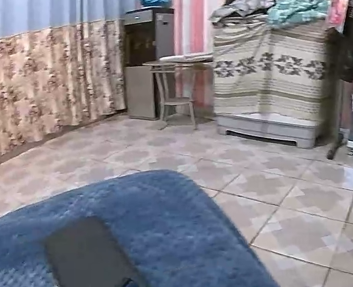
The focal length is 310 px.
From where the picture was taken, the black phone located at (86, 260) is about 0.287 m away.
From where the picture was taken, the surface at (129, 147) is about 2.190 m away.
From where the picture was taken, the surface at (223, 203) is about 1.351 m away.
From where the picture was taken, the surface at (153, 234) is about 0.331 m away.
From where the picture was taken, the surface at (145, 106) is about 2.868 m away.
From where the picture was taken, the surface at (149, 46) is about 2.709 m away.
